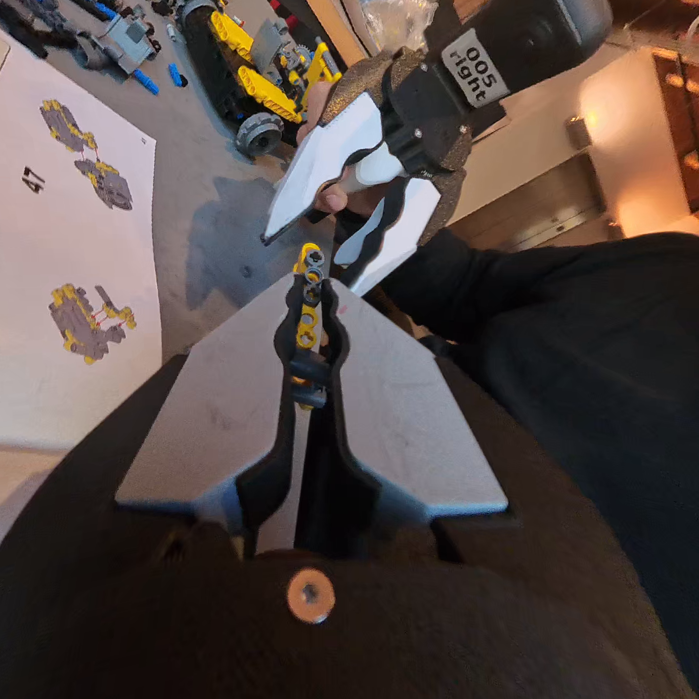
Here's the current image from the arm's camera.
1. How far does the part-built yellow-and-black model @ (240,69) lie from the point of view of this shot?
27.4 cm.
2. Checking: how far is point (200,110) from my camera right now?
27.1 cm.
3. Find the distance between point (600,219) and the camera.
516.1 cm.
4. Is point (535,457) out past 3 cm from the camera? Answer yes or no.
Yes.
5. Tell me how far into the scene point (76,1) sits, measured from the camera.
19.8 cm.
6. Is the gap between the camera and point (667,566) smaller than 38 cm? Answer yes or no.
Yes.
